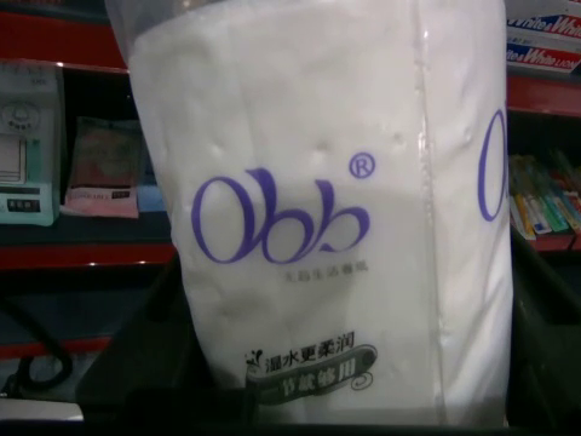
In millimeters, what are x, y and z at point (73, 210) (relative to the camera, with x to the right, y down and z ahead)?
(-364, -13, 682)

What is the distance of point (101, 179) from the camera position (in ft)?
2.313

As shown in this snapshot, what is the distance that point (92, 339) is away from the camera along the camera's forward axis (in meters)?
0.964

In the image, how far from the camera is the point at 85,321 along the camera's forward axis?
974 millimetres

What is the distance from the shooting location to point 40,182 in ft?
2.156

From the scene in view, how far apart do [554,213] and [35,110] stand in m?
1.066

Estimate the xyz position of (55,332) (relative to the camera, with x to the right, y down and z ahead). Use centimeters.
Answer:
(-54.7, 26.7, 94.8)

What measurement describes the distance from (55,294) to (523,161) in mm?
1196

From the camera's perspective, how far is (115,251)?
0.697m

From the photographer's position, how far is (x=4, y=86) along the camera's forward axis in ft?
2.088

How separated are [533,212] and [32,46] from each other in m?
0.946

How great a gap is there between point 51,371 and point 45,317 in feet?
0.424

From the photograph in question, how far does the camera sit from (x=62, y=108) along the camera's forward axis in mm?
675

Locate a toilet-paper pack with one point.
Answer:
[331,218]

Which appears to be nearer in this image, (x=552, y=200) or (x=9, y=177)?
(x=9, y=177)

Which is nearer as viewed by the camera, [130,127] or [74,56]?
[74,56]

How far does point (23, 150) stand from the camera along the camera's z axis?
649 millimetres

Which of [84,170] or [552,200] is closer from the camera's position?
[84,170]
